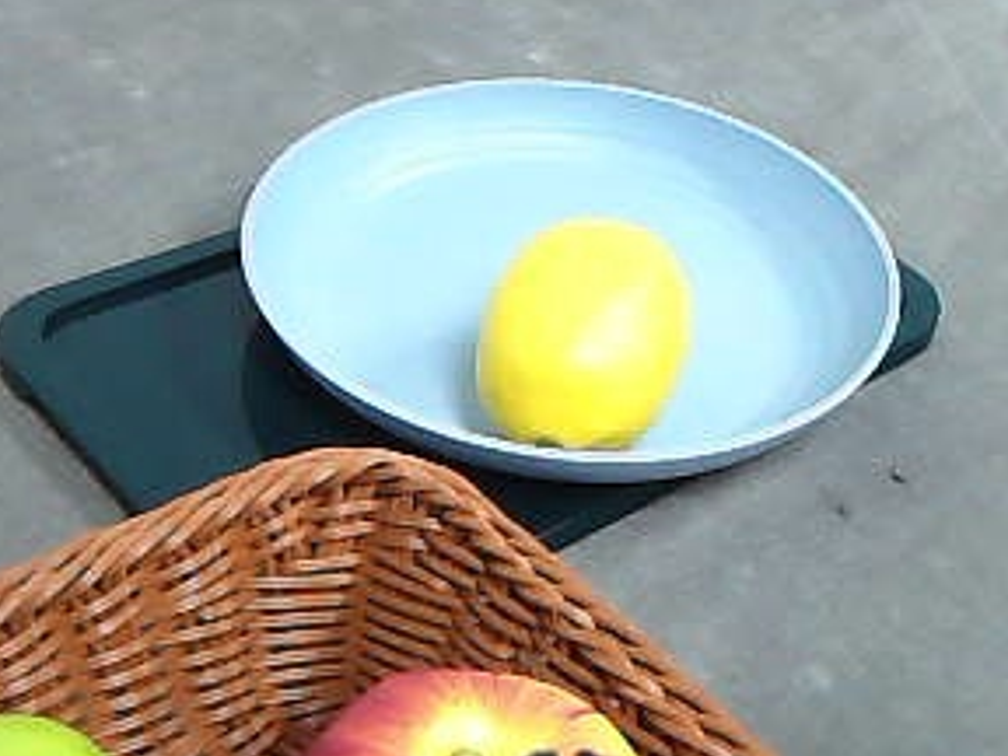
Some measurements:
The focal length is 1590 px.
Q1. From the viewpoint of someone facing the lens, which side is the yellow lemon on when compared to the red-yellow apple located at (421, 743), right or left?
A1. Left

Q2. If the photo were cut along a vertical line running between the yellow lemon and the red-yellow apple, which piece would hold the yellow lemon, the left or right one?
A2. Right

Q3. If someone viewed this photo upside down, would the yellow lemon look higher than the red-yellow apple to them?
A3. No

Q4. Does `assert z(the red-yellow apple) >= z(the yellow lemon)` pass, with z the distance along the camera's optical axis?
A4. No

